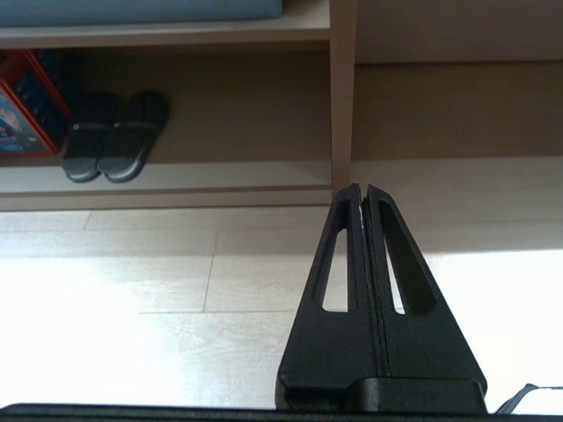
the slipper at (142, 113) camera distance = 0.919 metres
the slipper at (142, 113) width across = 0.104 metres
